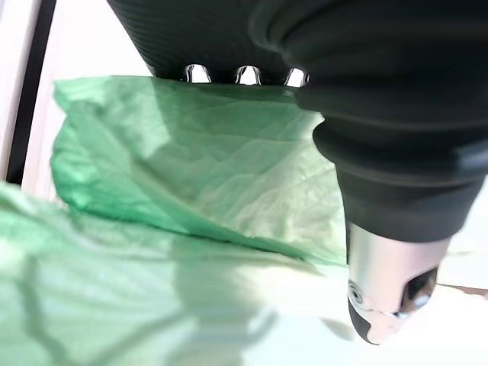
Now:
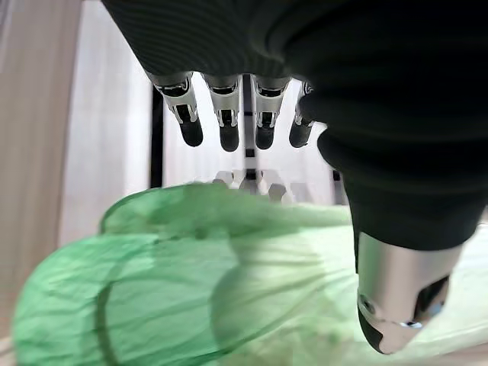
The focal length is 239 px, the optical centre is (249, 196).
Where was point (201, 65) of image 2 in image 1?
on the gripper
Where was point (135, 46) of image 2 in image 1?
on the gripper
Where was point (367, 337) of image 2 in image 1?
on the gripper
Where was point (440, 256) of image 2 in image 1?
on the gripper
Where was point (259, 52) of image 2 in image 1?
on the gripper
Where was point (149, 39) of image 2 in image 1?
on the gripper
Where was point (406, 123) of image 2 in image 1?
on the gripper
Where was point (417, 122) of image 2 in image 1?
on the gripper
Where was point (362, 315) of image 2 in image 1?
on the gripper
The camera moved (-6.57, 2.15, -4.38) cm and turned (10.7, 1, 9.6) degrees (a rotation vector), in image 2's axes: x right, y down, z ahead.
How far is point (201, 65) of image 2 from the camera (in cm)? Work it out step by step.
Match in image 1: it moves with the camera, so can't triangulate
Depth ≈ 8.2 cm
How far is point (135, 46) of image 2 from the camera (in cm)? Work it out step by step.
Match in image 1: it moves with the camera, so can't triangulate
Depth ≈ 7.8 cm
